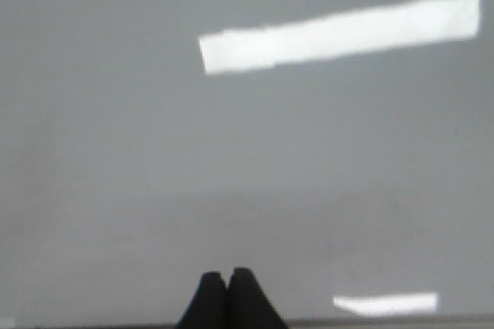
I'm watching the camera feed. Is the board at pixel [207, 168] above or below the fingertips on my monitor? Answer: above
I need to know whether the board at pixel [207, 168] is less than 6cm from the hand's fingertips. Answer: no
